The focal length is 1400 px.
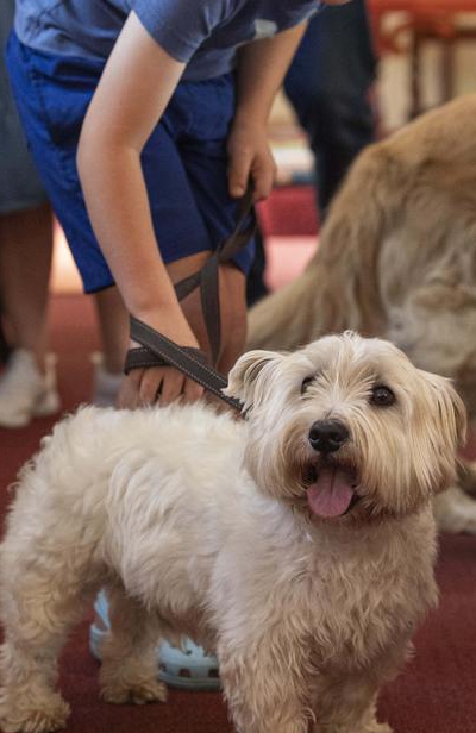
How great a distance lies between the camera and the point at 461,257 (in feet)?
8.35

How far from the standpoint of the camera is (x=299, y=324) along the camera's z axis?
2.69 m

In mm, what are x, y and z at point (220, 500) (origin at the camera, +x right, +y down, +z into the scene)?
(-20, 156, 1642)

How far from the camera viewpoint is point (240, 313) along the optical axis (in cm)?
217

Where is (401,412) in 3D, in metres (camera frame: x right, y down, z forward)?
(0.17, 0.05, 1.48)

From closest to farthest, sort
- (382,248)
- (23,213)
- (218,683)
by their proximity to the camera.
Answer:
(218,683) < (382,248) < (23,213)

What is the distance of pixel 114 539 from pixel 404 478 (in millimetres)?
409

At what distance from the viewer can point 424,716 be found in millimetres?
1852

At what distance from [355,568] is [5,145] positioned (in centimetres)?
197

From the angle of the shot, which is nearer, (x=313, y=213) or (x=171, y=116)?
(x=171, y=116)

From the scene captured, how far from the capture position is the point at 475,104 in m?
2.67

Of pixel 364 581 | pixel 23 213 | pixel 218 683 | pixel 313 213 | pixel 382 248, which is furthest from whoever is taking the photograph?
pixel 313 213

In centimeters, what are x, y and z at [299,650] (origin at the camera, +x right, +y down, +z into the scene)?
(7, 32, 158)

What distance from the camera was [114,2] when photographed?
1.94 metres

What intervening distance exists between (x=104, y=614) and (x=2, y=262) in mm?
1577

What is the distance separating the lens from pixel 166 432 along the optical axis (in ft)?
5.68

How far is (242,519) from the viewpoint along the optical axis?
1610 millimetres

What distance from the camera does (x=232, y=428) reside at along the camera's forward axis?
1.74m

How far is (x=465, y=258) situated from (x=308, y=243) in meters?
3.77

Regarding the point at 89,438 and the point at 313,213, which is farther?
the point at 313,213

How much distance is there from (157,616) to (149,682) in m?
0.16

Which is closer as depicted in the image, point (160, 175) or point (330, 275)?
point (160, 175)

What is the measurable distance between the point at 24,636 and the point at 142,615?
19cm
